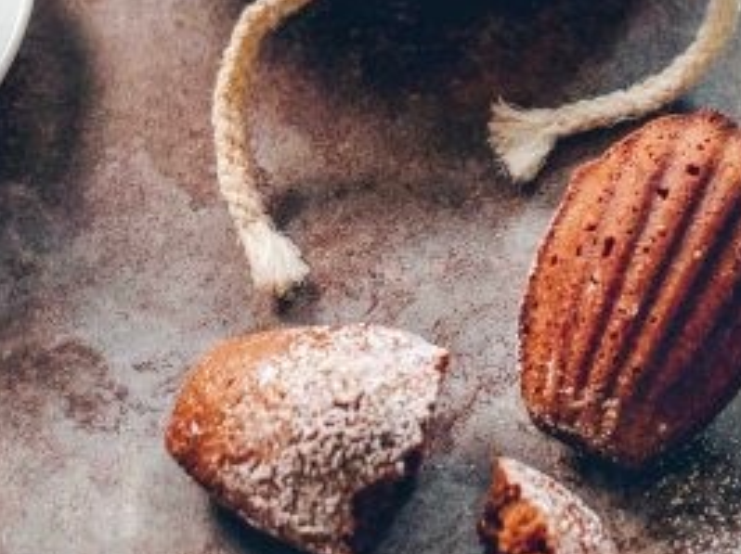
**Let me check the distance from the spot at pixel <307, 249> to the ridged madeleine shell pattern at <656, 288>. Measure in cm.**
9 cm

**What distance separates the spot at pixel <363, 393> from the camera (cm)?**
65 cm

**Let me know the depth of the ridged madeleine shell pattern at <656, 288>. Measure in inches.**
26 in

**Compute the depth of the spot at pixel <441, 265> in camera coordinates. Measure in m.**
0.71 m

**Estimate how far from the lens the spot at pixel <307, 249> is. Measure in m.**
0.71 m

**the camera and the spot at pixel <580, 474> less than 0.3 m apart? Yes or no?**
no

